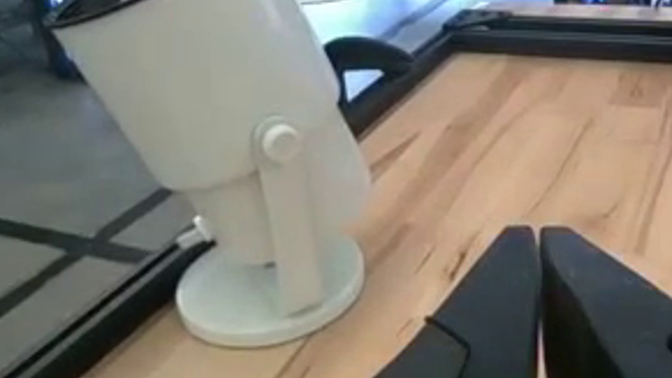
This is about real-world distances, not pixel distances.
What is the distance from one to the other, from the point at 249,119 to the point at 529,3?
628mm

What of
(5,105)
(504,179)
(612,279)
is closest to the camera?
(612,279)

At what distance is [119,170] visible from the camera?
2.700 metres

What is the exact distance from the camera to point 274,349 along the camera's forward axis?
0.404 meters

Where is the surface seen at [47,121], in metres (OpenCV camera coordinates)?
(-1.120, -0.276, 3.209)

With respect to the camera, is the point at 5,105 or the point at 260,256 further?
the point at 5,105

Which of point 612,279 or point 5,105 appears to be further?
point 5,105

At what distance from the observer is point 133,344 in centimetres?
42.7

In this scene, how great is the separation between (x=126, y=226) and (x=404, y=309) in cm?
203.7

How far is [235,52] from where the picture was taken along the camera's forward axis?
1.124 ft

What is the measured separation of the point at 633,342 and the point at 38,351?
38.7cm

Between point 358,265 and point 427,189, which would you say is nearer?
point 358,265

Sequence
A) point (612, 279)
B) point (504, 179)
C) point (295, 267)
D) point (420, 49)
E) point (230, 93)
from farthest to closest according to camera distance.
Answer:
1. point (420, 49)
2. point (504, 179)
3. point (295, 267)
4. point (230, 93)
5. point (612, 279)

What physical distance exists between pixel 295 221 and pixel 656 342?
0.314 m

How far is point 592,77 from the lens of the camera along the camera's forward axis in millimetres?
660

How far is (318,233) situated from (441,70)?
0.379 meters

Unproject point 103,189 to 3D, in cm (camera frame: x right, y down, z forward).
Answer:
(-72.8, -0.7, 258.6)

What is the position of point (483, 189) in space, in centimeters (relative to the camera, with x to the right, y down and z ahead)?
(10.2, 0.0, 51.4)

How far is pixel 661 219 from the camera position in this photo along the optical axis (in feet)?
1.449

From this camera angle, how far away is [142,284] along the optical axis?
0.451 metres

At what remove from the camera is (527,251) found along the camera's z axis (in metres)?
0.094

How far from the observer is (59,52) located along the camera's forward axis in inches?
144.99

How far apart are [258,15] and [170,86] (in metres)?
0.050
